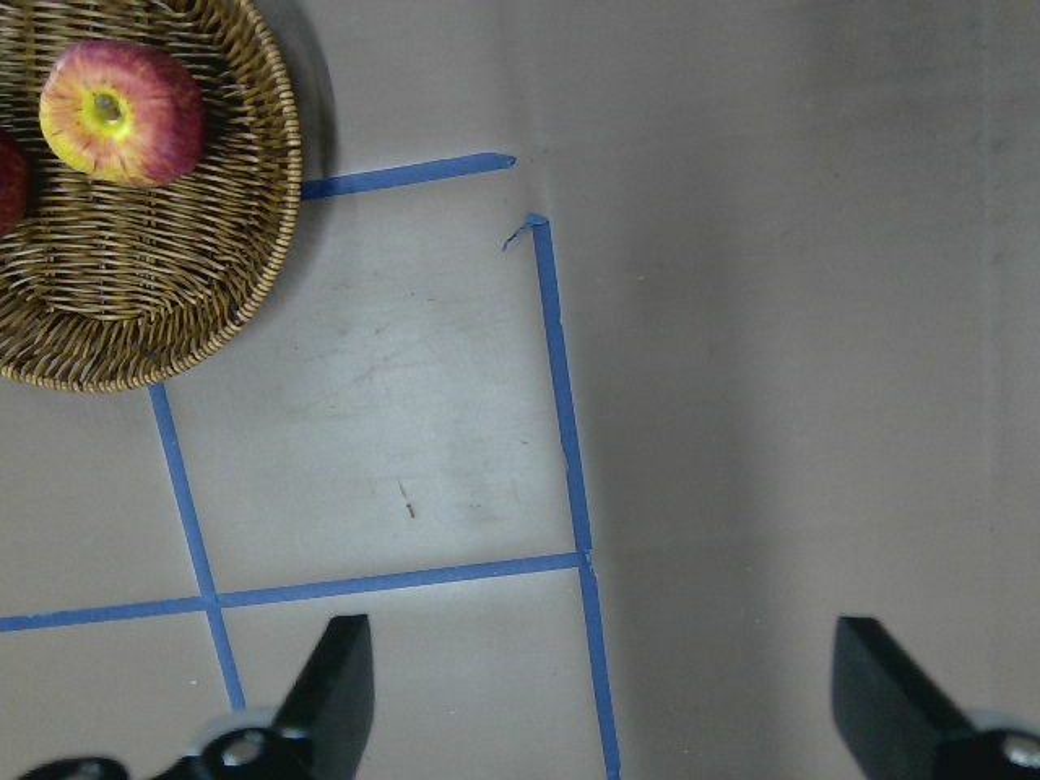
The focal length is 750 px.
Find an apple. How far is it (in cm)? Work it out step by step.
Pixel: (121, 106)
Edge pixels: (121, 41), (121, 182)
Size in the image = 182 - 41 = 141 px
Real size ≈ 6.1 cm
Depth = focal length × real size / size in the image = 750 × 6.1 / 141 = 32.4 cm
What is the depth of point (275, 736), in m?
0.108
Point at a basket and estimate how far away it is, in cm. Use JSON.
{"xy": [127, 283], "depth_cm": 41.8}
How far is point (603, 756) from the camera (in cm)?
48.1
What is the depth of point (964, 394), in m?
0.421
